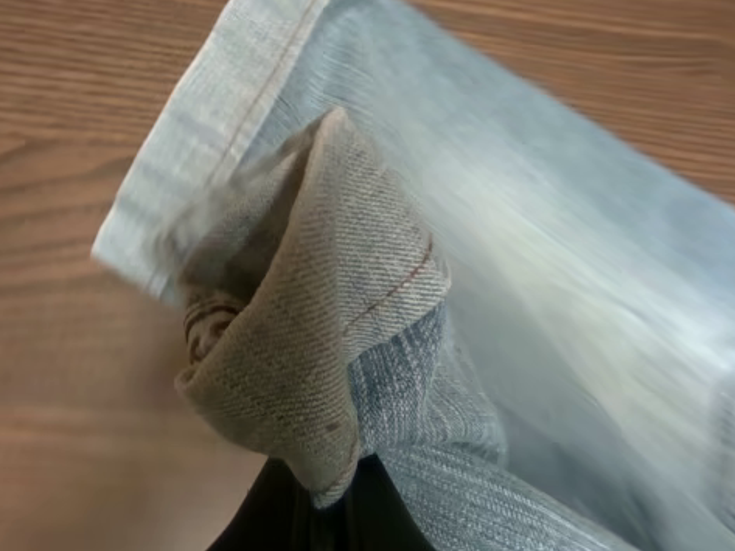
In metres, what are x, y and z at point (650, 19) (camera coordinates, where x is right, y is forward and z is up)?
(0.157, 0.294, 0.144)

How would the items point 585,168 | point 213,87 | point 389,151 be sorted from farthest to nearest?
point 585,168 > point 389,151 > point 213,87

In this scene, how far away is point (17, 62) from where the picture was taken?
0.212 meters

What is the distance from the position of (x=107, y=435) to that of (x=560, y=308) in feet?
0.750

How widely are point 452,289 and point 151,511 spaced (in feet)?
0.573

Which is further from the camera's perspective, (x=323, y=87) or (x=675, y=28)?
(x=675, y=28)

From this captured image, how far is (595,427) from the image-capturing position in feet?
0.892

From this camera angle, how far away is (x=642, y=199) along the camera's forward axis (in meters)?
0.287

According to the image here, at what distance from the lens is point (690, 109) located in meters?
0.297

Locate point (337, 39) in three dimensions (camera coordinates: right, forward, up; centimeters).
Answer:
(-1.5, 24.9, 11.7)

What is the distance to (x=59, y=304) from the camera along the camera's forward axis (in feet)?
0.693

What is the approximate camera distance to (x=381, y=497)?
67 mm

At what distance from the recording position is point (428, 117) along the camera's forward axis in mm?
258

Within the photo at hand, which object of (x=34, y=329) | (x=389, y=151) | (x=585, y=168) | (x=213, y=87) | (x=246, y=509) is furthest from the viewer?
(x=585, y=168)

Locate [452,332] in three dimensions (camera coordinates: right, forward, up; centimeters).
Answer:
(4.2, 25.5, -2.8)

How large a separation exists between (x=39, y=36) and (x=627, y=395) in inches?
13.32

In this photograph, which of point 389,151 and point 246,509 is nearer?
point 246,509

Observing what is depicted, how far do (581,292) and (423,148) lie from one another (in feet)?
0.370

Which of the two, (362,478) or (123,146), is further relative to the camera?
(123,146)

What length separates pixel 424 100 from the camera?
259 millimetres

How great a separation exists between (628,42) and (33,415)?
0.356 metres

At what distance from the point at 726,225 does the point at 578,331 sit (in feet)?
0.364

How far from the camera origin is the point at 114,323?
217mm
